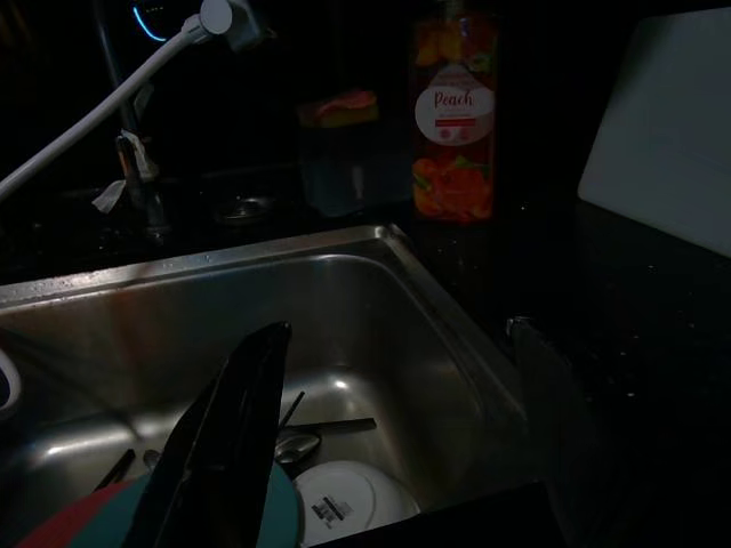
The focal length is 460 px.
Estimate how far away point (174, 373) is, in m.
0.566
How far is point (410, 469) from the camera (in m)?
0.467
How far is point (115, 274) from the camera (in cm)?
52.7
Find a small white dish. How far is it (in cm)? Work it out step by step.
Position in the image: (352, 500)
Edge pixels: (303, 509), (398, 482)
Span in pixels = sqrt((398 - 303)^2 + (509 - 482)^2) = 99 px
Actual span: about 9.2 cm
Depth = focal length * actual span / span in pixels = 460 * 9.2 / 99 = 42.7 cm
